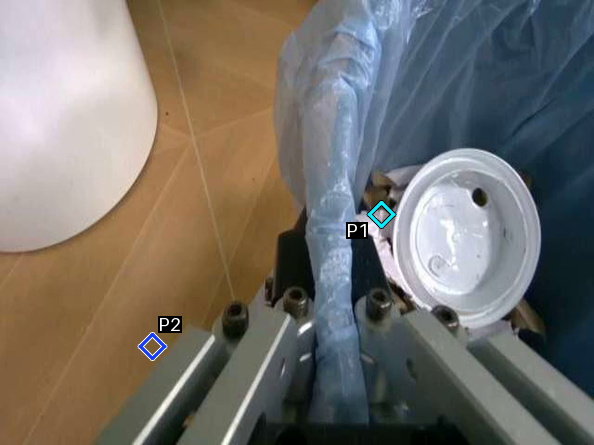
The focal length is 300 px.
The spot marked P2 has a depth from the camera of 40.7 centimetres.
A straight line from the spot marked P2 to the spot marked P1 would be 34.8 centimetres long.
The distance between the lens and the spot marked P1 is 20.7 centimetres.
